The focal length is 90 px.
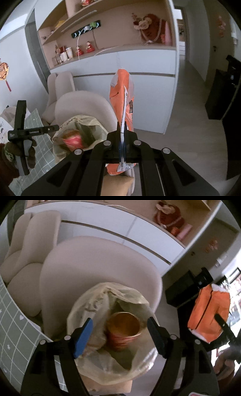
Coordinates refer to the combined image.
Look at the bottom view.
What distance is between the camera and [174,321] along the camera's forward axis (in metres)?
1.43

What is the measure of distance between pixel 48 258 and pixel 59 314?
170 mm

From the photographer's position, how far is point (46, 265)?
0.16 m

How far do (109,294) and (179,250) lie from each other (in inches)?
25.98

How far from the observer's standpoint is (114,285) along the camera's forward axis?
228mm

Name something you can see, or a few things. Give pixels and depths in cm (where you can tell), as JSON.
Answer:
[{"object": "beige chair", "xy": [93, 260], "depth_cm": 19.6}, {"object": "thin yellowish trash bag", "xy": [129, 296], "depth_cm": 23.4}, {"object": "green checked cloth", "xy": [13, 329]}, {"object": "red paper cup", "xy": [122, 331]}]

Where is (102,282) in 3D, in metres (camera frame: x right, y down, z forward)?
(-0.043, -0.036, 0.229)

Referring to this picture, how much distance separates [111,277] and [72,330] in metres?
0.15

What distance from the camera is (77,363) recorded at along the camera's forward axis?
131 millimetres

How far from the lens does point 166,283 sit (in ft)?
6.38

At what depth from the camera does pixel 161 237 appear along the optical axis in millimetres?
490

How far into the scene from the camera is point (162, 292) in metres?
1.70

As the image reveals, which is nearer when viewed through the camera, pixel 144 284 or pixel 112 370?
pixel 112 370

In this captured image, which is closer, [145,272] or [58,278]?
[58,278]

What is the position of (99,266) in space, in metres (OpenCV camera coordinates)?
(-0.047, -0.070, 0.208)

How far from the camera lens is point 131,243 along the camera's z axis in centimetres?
58.2

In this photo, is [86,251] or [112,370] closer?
[112,370]

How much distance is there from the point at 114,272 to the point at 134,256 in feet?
0.22
